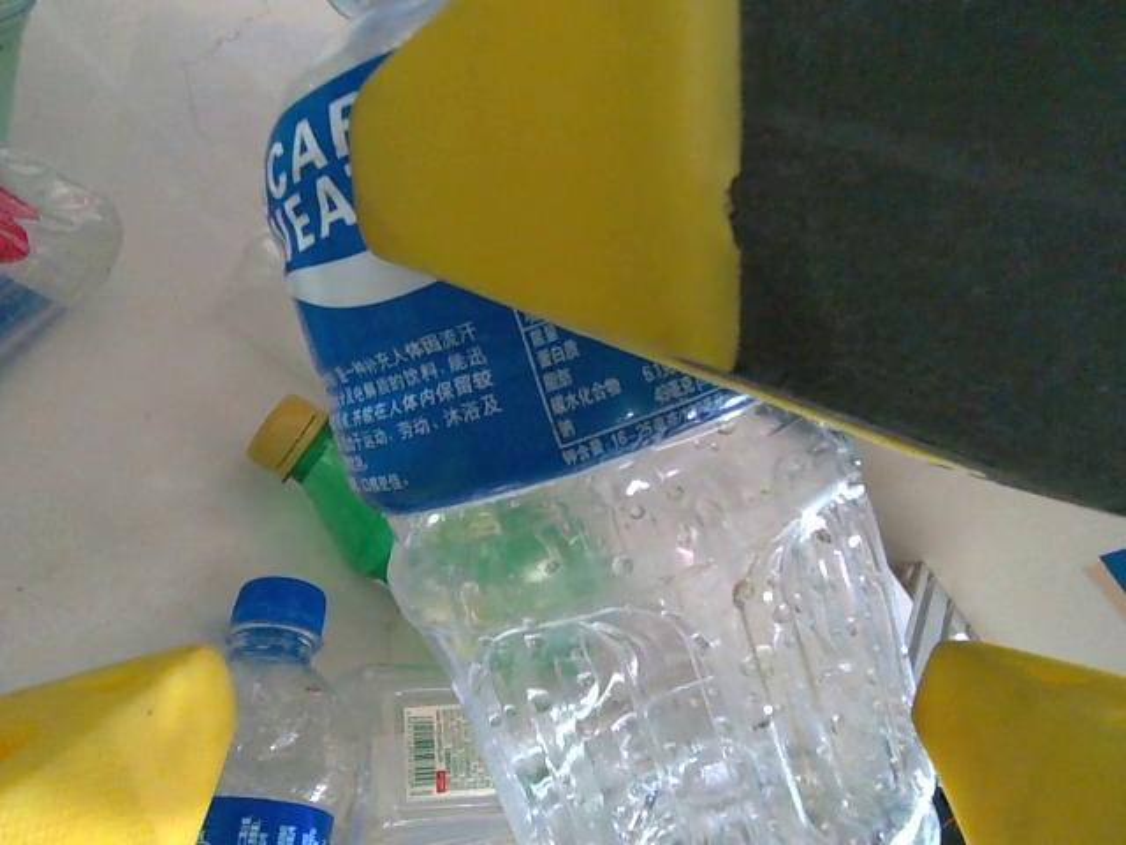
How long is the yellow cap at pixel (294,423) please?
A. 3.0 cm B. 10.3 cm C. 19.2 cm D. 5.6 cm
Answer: A
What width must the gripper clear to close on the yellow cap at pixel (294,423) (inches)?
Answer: 0.7 in
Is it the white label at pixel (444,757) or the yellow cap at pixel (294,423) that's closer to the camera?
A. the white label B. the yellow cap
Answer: A
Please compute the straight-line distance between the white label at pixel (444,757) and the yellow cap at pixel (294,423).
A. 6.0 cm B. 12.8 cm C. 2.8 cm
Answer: B
